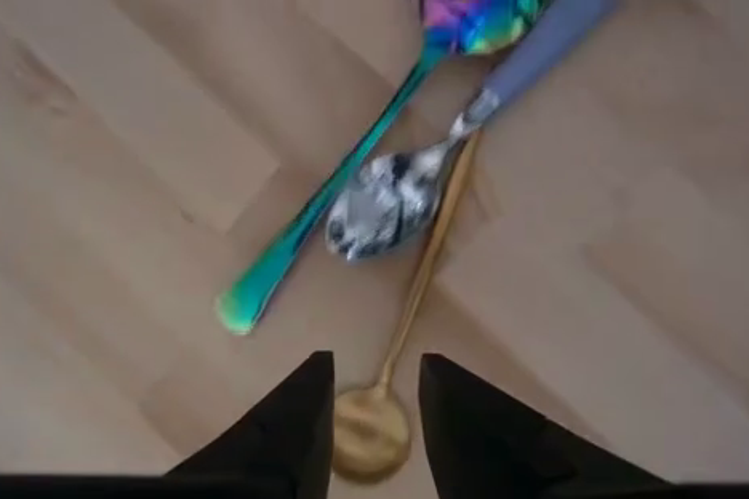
[INFO] finger alignment to the iridescent spoon at pixel (471, 26): right: 3.7cm, then up: 8.2cm
[INFO] forward gripper travel left to the iridescent spoon at pixel (471, 26): 10.9cm
[INFO] fingertips to the gold spoon at pixel (372, 421) along approach axis: 8.6cm
